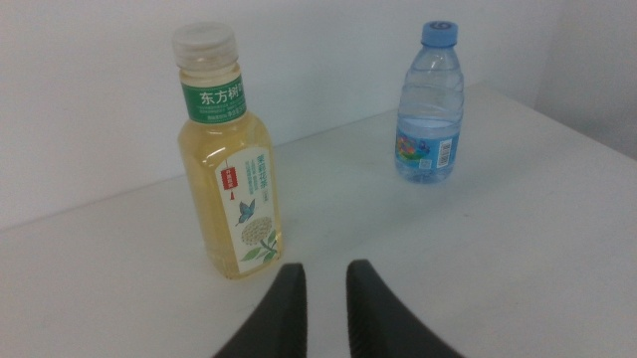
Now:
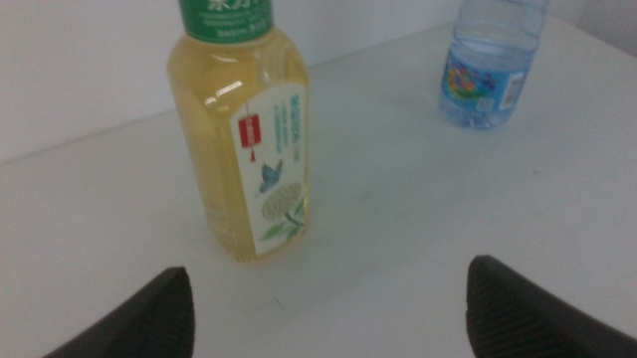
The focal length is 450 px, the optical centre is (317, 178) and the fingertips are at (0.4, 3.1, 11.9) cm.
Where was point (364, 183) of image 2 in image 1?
[330, 224]
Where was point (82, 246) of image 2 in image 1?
[115, 268]
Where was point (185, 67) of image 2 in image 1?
[189, 140]
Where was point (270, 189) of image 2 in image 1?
[246, 221]
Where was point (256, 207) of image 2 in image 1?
[237, 234]
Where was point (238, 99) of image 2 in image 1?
[221, 158]
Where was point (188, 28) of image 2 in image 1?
[191, 115]
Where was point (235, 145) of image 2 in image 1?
[219, 188]
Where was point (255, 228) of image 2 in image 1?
[237, 250]
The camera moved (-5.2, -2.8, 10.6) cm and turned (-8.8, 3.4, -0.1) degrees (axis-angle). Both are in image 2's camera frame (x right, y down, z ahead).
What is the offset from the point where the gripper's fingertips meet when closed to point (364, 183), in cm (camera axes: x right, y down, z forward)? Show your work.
Match in image 1: (330, 224)
Lens distortion: small
Corrected for the turn = (330, 224) rotated by (8.8, -3.4, 0.1) degrees = (303, 155)
Shift in x = 303 - 364 = -61 px
Pixels from centre = 303 - 317 = -14 px
Depth = (focal length * move right - pixels from centre * move ahead) / shift = (450 * (-5.2) - (-14) * 10.6) / (-61) = (-2340 - (-148.4)) / (-61) = -2191.6 / (-61) = 35.9 cm
Right of the camera = (x - centre x) * depth / focal length = (364 - 317) * 35.9 / 450 = 3.7 cm
Down from the camera = (y - centre y) * depth / focal length = (183 - 178) * 35.9 / 450 = 0.4 cm
From the fingertips = (right, down, depth) - fingertips = (3.7, 0.4, 35.9) - (0.4, 3.1, 11.9) = (3.3, -2.7, 24.0) cm
Would the fingertips close on that exact spot? no
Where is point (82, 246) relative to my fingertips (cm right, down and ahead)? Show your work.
Match in image 1: (115, 268)
Lens distortion: small
Corrected for the turn = (115, 268) rotated by (8.8, -3.4, 0.1) degrees = (86, 199)
Shift in y = 199 - 246 = -47 px
Pixels from centre = 199 - 178 = 21 px
Depth = (focal length * move down - pixels from centre * move ahead) / shift = (450 * (-2.8) - 21 * 10.6) / (-47) = (-1260 - 222.6) / (-47) = -1482.6 / (-47) = 31.5 cm
Right of the camera: about -16.3 cm
Down from the camera: about 4.7 cm
From the fingertips = (right, down, depth) - fingertips = (-16.3, 4.7, 31.5) - (0.4, 3.1, 11.9) = (-16.7, 1.6, 19.6) cm
Would the fingertips close on that exact spot? no
